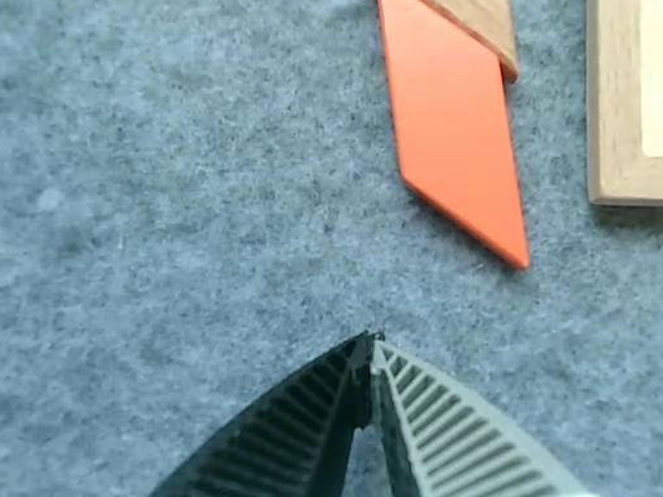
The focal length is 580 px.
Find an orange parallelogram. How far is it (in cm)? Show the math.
Position in the image: (452, 130)
Edge pixels: (394, 128), (506, 112)
Size in pixels = sqrt((506 - 394)^2 + (128 - 112)^2) = 113 px
True size: about 2.5 cm
Distance from the camera = focal length * true size / size in pixels = 580 * 2.5 / 113 = 12.8 cm
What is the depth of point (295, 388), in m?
0.108
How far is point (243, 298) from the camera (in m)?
0.135
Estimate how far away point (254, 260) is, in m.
0.136
